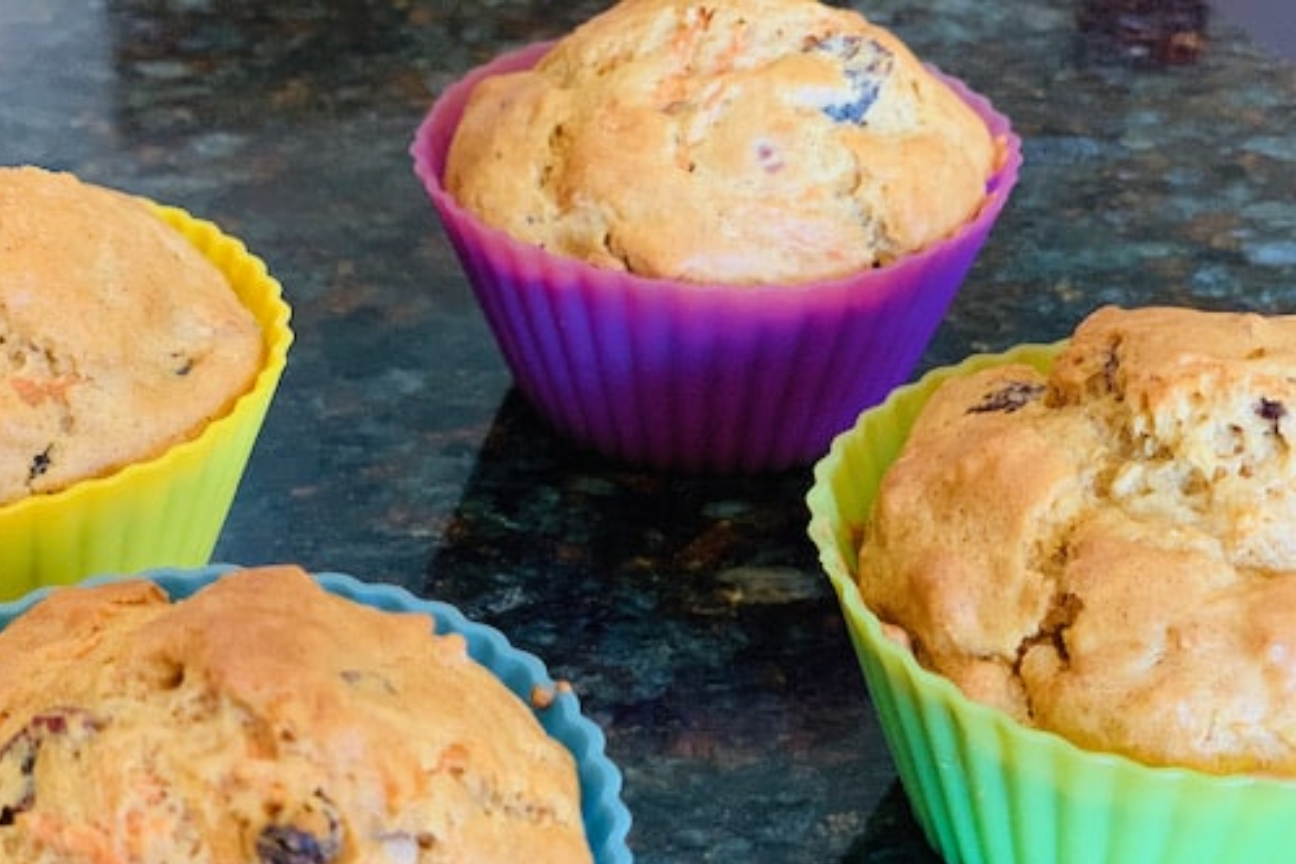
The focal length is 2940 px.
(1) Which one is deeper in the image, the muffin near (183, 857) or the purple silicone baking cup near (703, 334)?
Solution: The purple silicone baking cup
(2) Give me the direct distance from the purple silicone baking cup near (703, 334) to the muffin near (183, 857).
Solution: 11.6 centimetres
